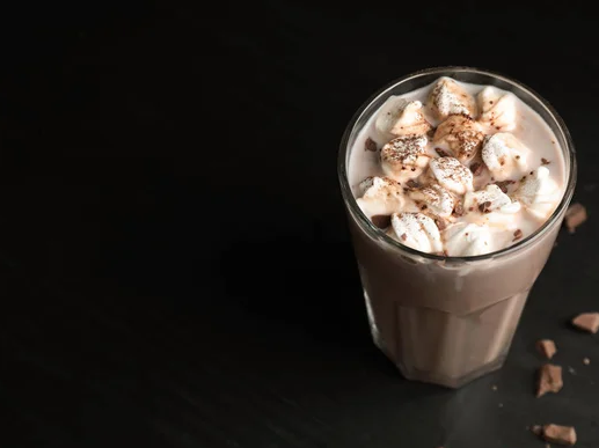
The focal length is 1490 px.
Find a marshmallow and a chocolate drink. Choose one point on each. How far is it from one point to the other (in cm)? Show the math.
Marshmallow: at (402, 118), depth ≈ 56.7 cm
Chocolate drink: at (467, 247), depth ≈ 53.7 cm
Gap across the image ≈ 5.3 cm
Depth gap = 56.7 − 53.7 = 3.0 cm
Straight-line distance = √(gap across the image² + depth gap²) = √(5.3² + 3.0²) = 6.1 cm
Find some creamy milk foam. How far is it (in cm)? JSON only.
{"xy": [458, 168], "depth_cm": 55.2}
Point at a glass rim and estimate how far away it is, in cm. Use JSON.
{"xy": [453, 258], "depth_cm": 53.0}
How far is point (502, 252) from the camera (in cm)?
53.2
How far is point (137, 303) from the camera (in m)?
0.652
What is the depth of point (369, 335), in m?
0.642
